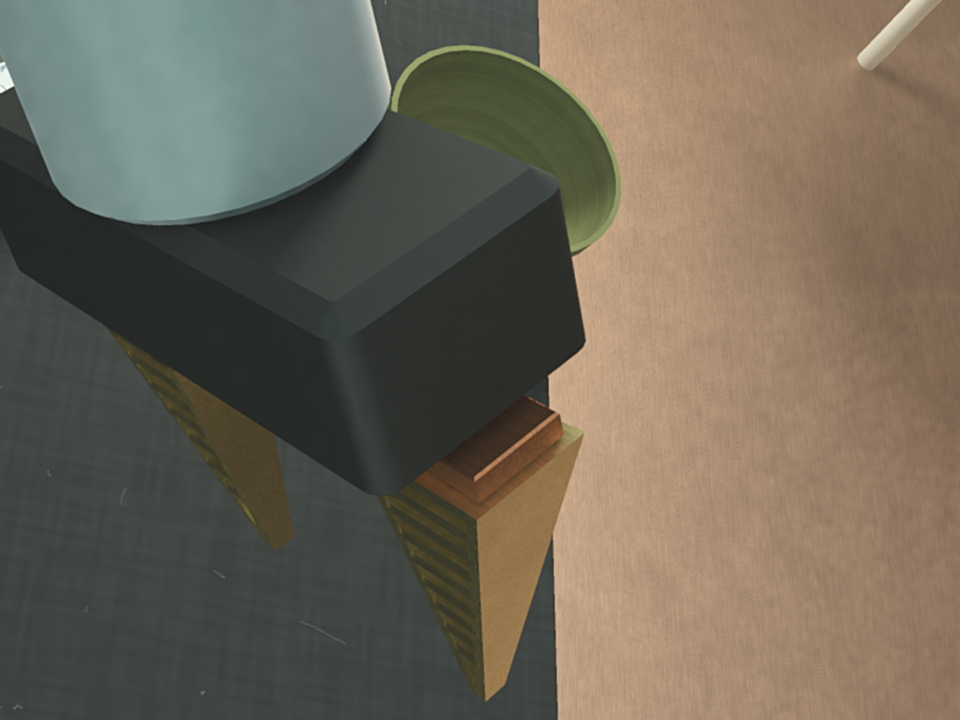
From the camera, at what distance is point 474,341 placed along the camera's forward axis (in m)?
0.26

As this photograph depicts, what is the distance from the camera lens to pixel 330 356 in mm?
244

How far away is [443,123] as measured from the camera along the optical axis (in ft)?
2.66

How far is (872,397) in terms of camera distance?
1.80 metres

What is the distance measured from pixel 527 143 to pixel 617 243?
3.060ft

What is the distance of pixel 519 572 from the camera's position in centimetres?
30.3

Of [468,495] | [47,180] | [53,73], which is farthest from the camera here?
[47,180]

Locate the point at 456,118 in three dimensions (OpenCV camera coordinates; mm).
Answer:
(-12, -125, 813)

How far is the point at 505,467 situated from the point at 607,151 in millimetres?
544

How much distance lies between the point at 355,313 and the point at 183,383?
11.9 cm

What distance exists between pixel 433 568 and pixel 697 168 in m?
1.61

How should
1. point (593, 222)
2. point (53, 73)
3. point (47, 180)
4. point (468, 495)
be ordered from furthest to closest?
point (593, 222), point (47, 180), point (468, 495), point (53, 73)

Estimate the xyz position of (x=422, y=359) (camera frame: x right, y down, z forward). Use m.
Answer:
(-0.009, 0.000, 0.254)

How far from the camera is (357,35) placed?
26.6 cm

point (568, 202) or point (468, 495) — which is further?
point (568, 202)

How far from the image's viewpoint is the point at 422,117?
799 millimetres

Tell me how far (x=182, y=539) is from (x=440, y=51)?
0.28 meters

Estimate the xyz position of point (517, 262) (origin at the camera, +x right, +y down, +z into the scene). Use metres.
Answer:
(0.006, -0.016, 0.262)

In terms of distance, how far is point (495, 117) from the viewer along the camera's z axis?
2.689 ft

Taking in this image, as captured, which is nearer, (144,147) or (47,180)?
(144,147)

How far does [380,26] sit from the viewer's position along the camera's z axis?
84.5cm

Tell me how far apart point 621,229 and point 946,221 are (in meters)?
0.53

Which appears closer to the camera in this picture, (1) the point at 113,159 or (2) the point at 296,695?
(1) the point at 113,159
